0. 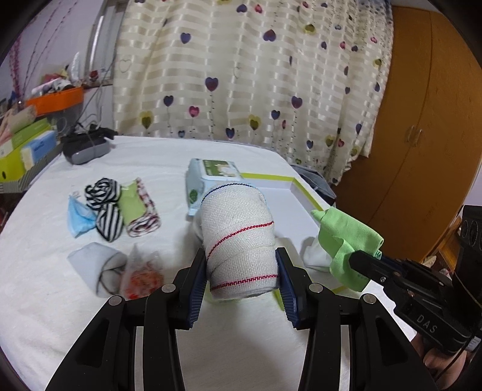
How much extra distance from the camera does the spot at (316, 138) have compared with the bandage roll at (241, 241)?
by 0.814m
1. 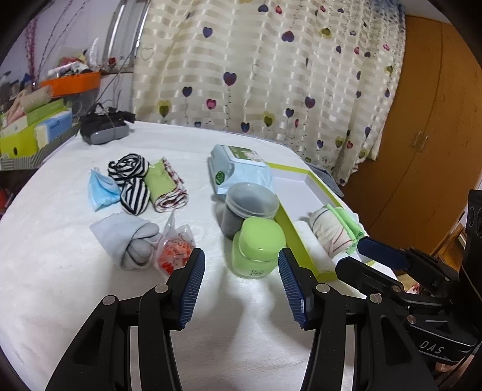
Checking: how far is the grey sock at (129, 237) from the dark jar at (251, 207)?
Roughly 0.143m.
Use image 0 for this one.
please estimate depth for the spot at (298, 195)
0.413m, roughly.
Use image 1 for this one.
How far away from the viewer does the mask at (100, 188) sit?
It's roughly 0.221m from the lens.
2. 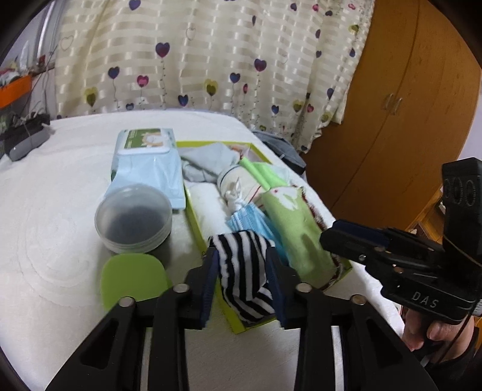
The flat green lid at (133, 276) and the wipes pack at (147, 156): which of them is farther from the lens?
The wipes pack is further away.
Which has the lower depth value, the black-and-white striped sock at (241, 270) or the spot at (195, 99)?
Pretty sure it's the black-and-white striped sock at (241, 270).
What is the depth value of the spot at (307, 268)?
It's about 0.155m away.
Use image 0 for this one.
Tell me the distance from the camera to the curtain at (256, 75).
The curtain at (256, 75) sits about 0.653m away.
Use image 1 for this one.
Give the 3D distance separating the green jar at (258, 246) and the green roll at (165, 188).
Looks like 0.159m.
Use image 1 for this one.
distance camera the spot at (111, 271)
The spot at (111, 271) sits about 0.161m away.
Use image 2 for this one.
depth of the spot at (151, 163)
About 0.180m.
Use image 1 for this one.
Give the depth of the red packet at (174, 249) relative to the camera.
About 0.172m from the camera.
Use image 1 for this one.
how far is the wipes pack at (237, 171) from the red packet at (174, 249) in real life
I get 0.155m.
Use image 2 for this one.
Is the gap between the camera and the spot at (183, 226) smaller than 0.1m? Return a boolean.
False
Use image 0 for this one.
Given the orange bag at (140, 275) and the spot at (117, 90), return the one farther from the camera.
Looks like the spot at (117, 90).
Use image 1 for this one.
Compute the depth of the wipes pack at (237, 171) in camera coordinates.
Close to 0.279m.
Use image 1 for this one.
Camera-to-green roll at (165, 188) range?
0.251m or so.
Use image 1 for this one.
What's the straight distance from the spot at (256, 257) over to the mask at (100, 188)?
roughly 0.244m
